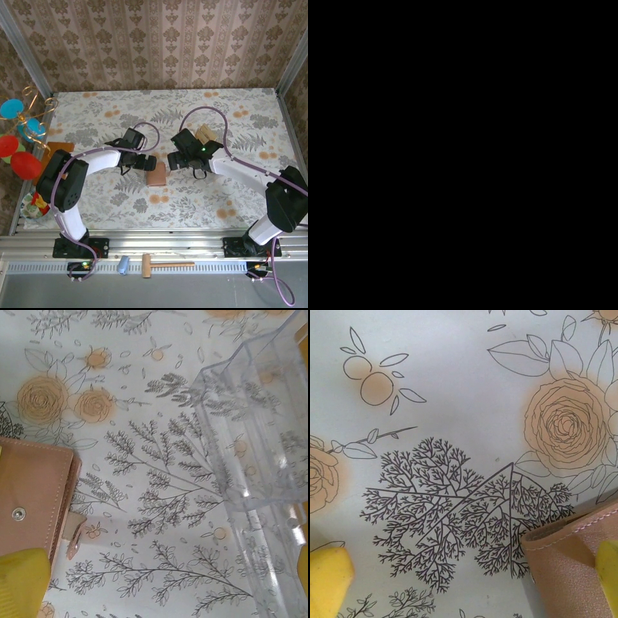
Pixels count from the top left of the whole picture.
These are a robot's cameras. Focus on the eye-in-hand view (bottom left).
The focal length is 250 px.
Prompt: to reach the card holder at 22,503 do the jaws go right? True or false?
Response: false

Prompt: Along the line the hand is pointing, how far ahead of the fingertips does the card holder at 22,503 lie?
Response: 7.8 centimeters

